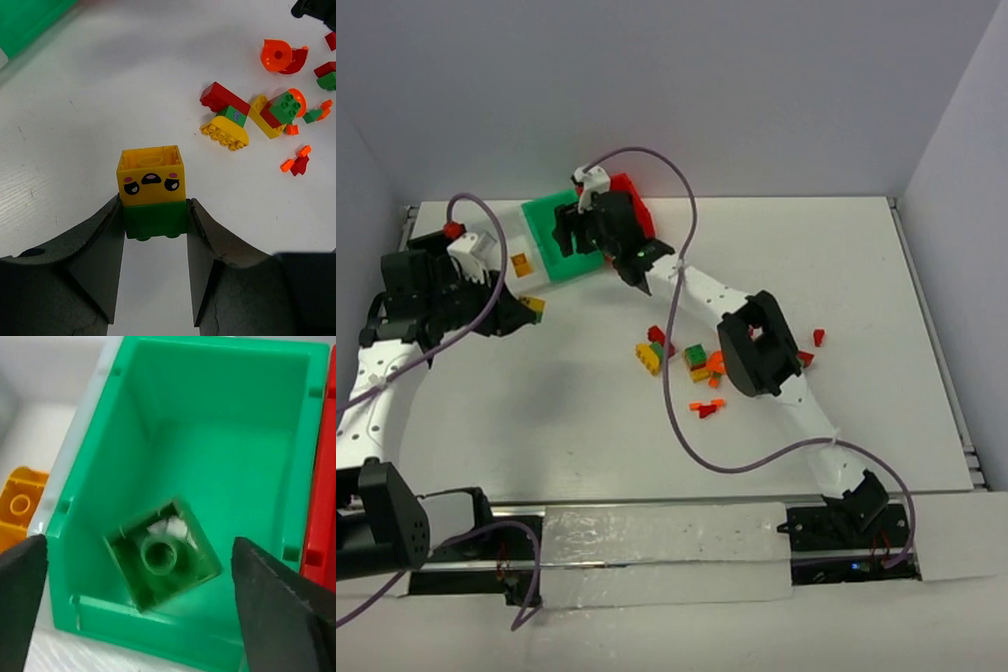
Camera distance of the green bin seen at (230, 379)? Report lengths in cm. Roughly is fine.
26
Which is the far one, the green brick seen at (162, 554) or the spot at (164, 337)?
spot at (164, 337)
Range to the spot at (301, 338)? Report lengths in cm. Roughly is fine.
31
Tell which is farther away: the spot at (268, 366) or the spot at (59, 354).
spot at (59, 354)
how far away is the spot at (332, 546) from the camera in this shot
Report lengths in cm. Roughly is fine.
26
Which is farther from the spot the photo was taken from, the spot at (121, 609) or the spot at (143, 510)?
spot at (143, 510)
